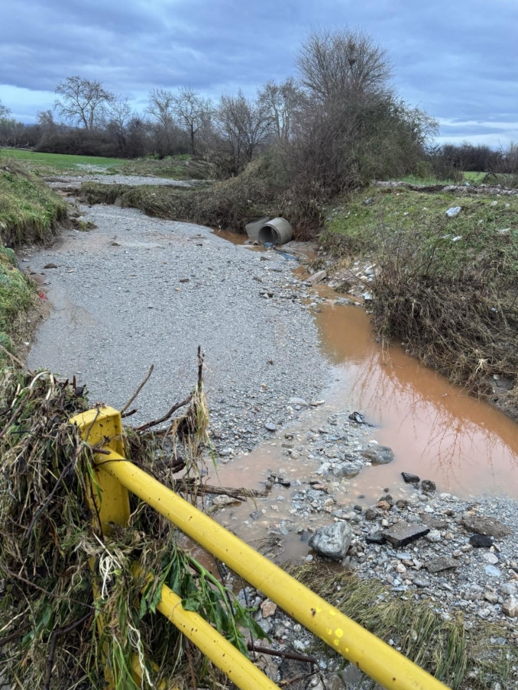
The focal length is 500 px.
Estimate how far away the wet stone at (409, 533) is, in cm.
340.2
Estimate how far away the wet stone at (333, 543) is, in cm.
326.2
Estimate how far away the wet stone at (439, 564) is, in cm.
318.2
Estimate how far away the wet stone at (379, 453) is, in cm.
450.4
